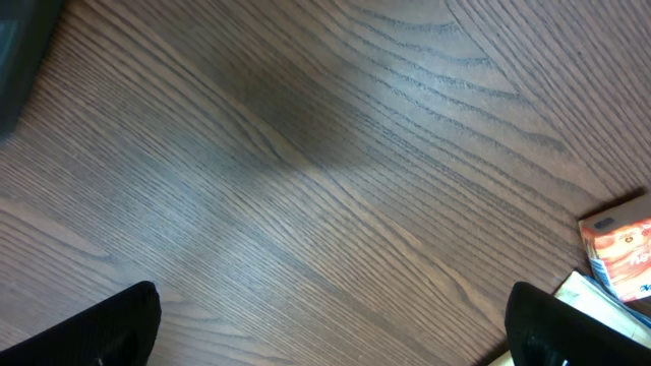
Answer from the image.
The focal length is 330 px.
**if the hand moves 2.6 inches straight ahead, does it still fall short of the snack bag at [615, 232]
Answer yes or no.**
Yes

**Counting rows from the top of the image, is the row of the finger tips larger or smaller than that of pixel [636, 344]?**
The row number is smaller for the finger tips.

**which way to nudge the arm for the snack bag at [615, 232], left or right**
Should be right.

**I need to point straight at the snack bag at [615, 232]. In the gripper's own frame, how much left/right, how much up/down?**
Move the gripper 8.2 inches right and 2.4 inches down.

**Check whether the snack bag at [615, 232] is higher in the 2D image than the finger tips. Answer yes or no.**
Yes.

